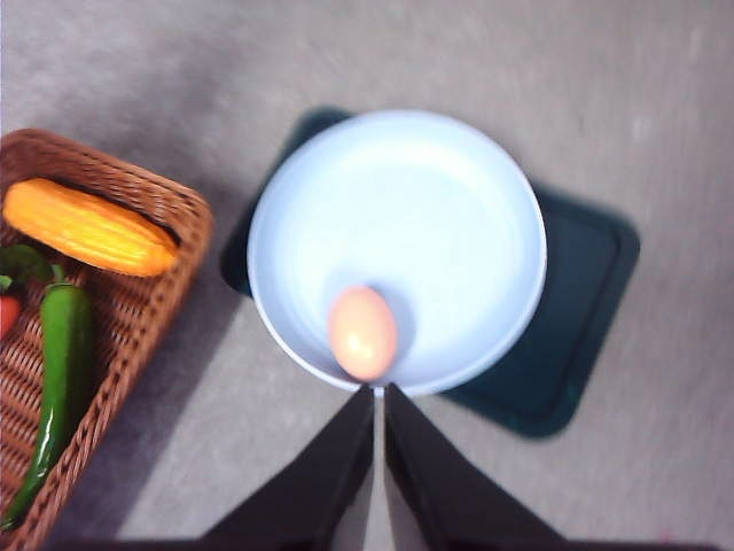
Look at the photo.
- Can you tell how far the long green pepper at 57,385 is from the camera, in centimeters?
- 33.7 cm
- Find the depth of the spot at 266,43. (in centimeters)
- 45.6 cm
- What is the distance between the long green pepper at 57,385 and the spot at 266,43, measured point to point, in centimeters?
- 31.8 cm
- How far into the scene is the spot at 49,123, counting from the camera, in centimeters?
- 46.0 cm
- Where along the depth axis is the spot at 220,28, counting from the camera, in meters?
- 0.468 m
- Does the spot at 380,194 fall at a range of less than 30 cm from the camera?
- no
